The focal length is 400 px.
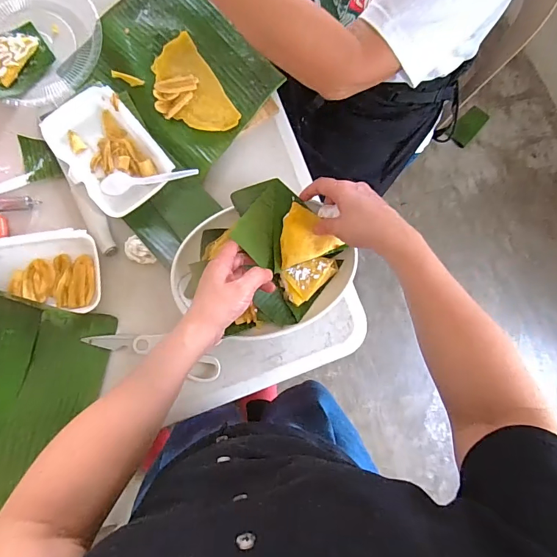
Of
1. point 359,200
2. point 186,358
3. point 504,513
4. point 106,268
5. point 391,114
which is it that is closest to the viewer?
point 504,513

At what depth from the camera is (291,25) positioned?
0.436 m

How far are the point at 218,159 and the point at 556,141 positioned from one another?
4.614 ft

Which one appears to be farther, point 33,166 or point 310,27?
point 33,166

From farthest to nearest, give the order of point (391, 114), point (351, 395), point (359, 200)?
point (351, 395)
point (391, 114)
point (359, 200)

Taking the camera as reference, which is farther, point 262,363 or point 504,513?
point 262,363

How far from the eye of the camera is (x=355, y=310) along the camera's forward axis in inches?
22.60

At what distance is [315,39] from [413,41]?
0.117m

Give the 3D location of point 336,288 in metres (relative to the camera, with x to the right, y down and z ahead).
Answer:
(0.078, 0.013, 0.534)

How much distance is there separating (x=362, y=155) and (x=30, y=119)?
1.879 feet

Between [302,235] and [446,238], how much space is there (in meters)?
1.034

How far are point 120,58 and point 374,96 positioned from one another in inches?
17.20

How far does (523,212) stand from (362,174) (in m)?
0.899

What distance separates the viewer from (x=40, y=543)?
287mm

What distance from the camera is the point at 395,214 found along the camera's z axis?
421 mm

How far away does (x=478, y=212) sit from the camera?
1.377m

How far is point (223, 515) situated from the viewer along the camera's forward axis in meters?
0.268

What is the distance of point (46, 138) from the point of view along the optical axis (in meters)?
0.556

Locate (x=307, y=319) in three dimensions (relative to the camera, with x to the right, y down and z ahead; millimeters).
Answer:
(38, 54, 531)

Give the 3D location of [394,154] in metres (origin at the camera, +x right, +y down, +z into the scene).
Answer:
(0.234, -0.250, 0.802)

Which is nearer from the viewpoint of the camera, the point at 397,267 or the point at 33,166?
the point at 397,267

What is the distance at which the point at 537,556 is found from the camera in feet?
0.672

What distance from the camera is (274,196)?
516 mm
